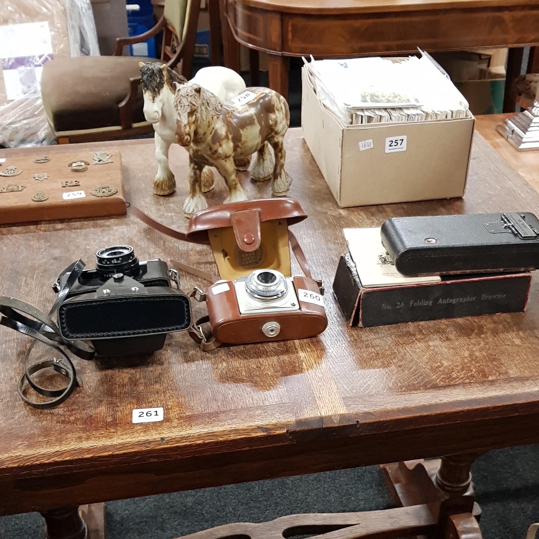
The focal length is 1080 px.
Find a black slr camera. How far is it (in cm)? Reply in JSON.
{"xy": [121, 303], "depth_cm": 120.4}
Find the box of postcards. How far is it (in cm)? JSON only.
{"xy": [385, 130], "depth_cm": 144.5}
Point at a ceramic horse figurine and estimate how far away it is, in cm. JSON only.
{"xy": [166, 112], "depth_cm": 143.1}
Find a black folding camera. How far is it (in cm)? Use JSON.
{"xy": [469, 244], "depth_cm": 126.3}
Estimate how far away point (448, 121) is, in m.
1.443
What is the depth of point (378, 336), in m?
1.289
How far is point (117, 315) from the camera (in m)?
1.208
